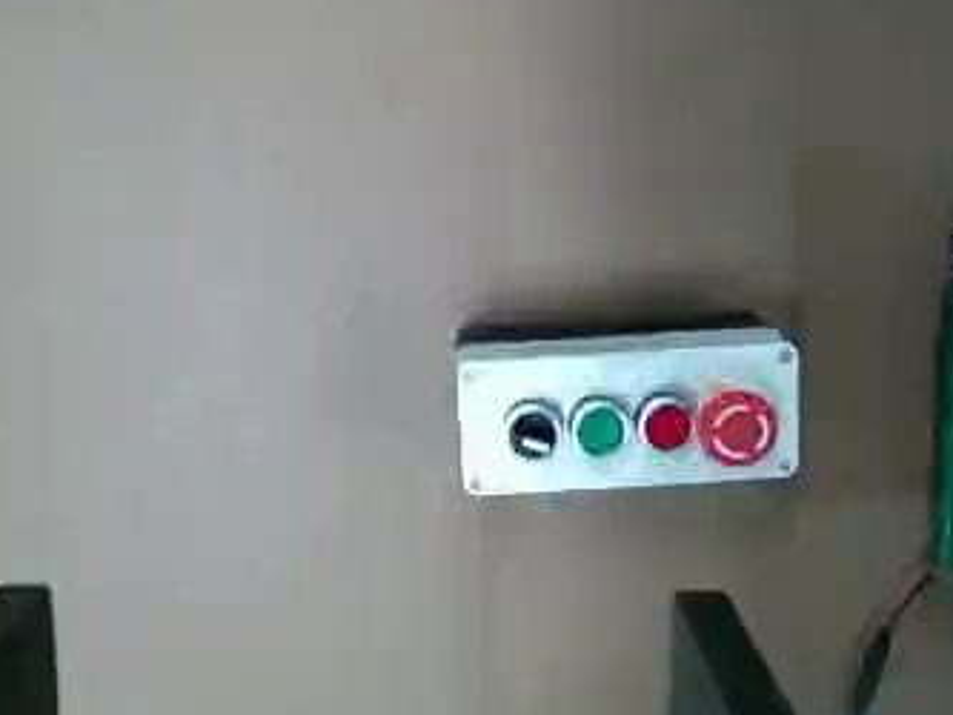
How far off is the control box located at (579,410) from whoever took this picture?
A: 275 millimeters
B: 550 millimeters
B
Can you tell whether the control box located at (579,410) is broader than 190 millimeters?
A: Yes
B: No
B
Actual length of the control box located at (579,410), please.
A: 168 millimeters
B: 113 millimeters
A
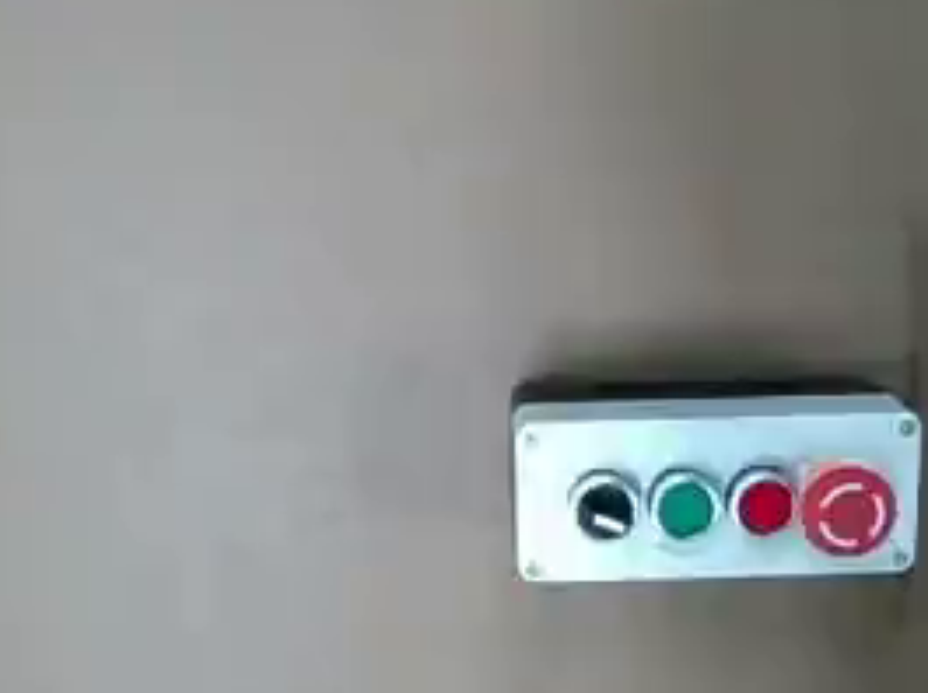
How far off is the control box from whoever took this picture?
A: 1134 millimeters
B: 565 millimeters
B
